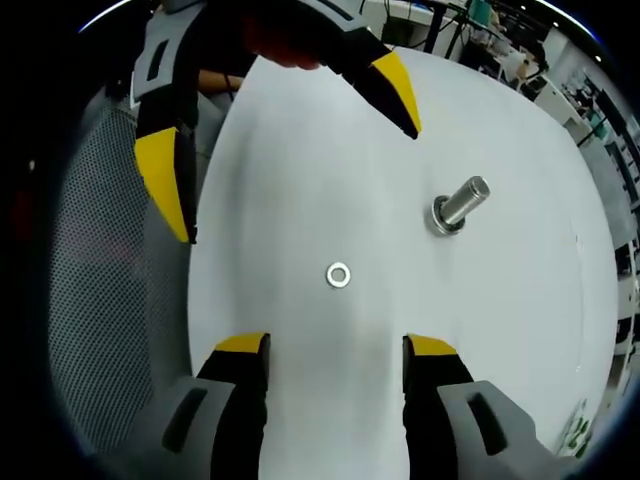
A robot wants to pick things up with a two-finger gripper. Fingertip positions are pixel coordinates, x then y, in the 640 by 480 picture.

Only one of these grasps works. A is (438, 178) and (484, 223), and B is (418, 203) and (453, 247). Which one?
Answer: A

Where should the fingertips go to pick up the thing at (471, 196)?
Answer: [[442, 185], [474, 226]]

